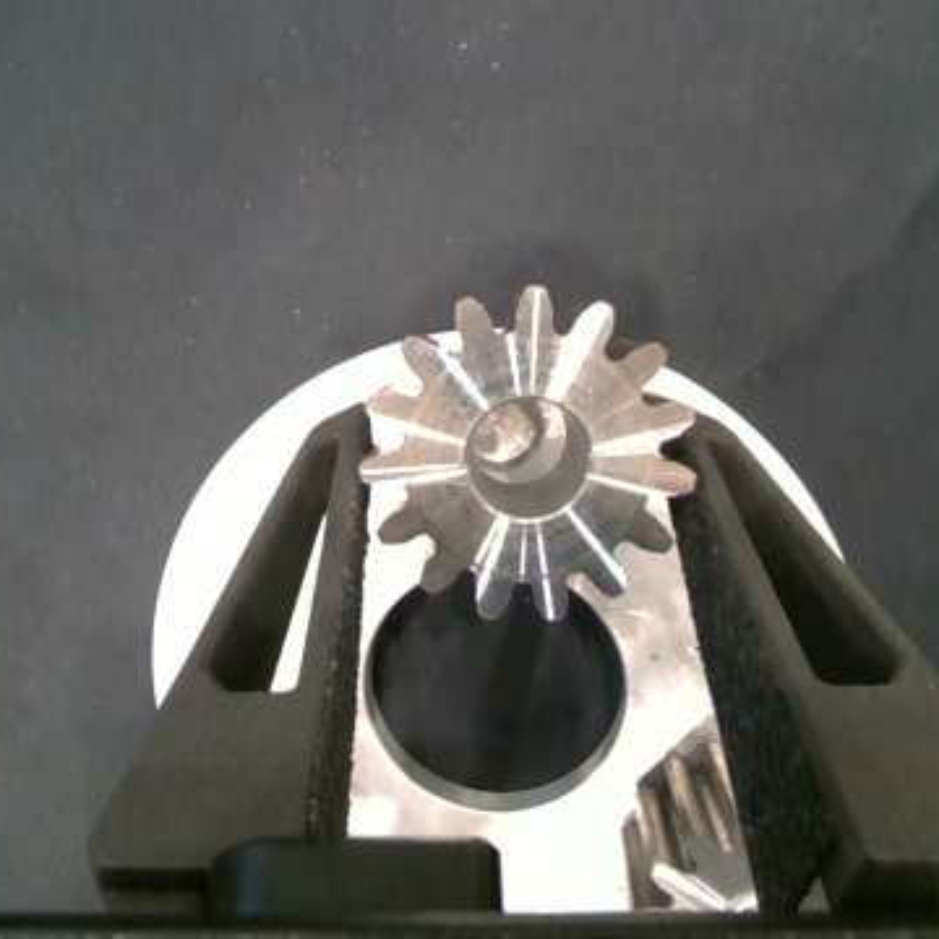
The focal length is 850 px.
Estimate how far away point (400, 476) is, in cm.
10.9
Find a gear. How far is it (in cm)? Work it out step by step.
Location: (525, 460)
Opposite edges: (524, 581), (535, 287)
Span in the image = √((535 − 524)² + (581 − 287)²) = 294 px
Physical span ≈ 3.8 cm
Depth = focal length × physical span ÷ span in the image = 850 × 3.8 ÷ 294 = 11.0 cm
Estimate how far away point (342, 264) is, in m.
0.16
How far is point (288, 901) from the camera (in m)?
0.06
